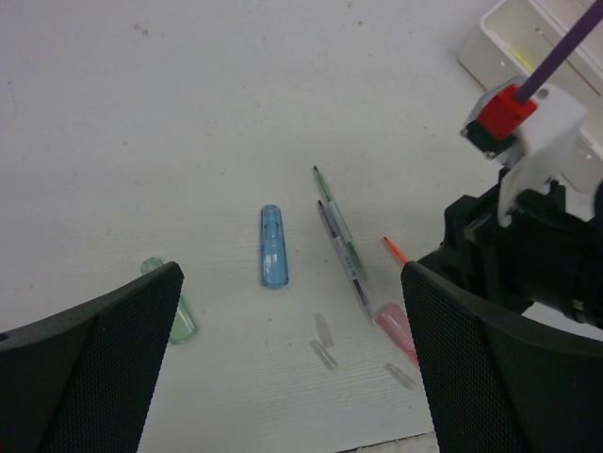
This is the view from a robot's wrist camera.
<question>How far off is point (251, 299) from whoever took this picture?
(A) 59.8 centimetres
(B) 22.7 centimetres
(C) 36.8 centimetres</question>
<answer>C</answer>
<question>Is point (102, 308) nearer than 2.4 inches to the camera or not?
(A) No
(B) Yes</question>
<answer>A</answer>
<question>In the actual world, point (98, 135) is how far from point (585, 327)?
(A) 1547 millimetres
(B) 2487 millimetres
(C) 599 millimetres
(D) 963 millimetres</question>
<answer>C</answer>
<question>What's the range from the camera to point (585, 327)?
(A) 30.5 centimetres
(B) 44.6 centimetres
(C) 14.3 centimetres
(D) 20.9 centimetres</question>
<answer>B</answer>
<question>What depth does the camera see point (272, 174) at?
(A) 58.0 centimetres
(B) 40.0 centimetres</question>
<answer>B</answer>
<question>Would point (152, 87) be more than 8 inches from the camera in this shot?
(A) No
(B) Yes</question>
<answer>B</answer>
